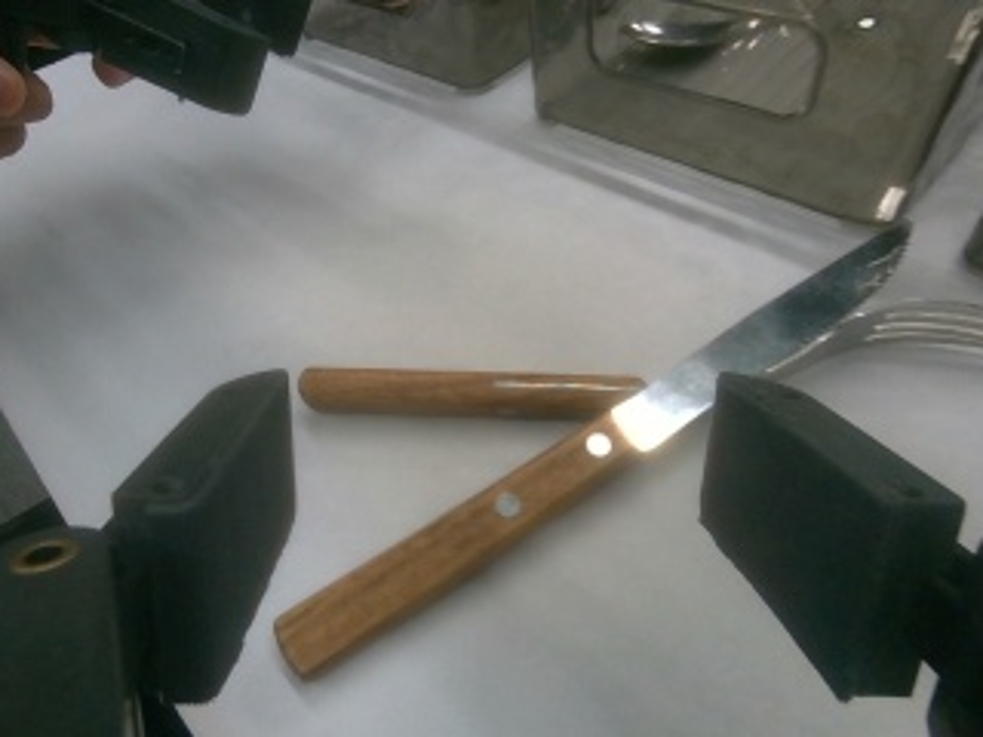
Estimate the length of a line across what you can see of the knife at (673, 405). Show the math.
Real size ≈ 19.0 cm
Edges: (283, 655), (896, 263)
Size in pixels = √((896 − 283)² + (655 − 263)²) = 728 px
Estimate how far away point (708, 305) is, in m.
0.21
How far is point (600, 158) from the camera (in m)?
0.27
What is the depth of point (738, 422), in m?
0.09
